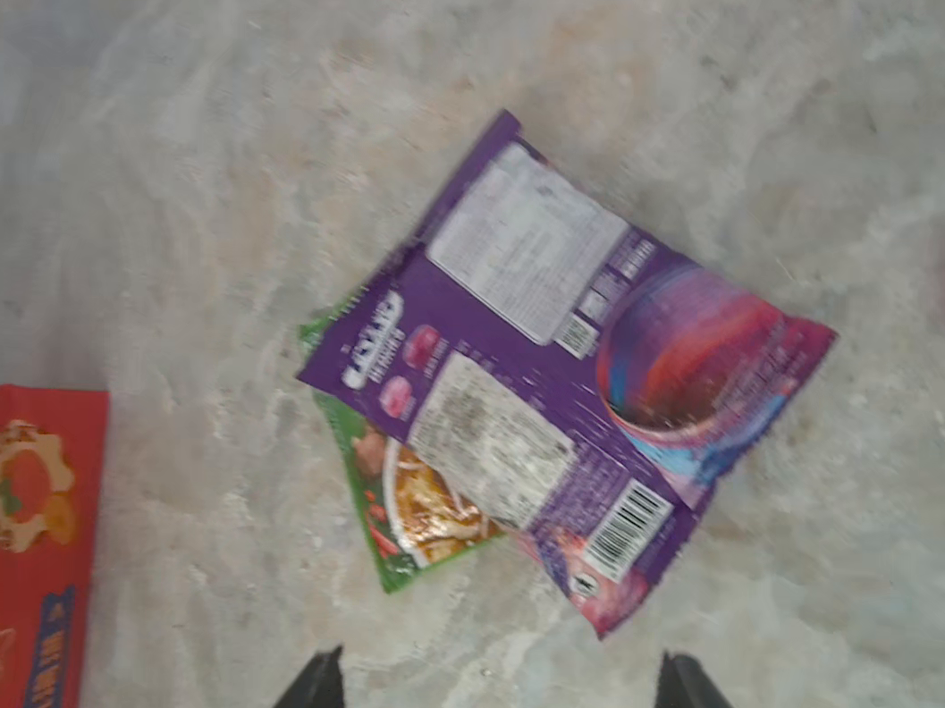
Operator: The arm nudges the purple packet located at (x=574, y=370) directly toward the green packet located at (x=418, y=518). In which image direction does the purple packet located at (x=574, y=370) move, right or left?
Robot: Left
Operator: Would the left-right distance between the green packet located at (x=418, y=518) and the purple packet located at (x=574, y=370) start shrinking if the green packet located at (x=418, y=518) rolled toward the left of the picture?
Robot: No
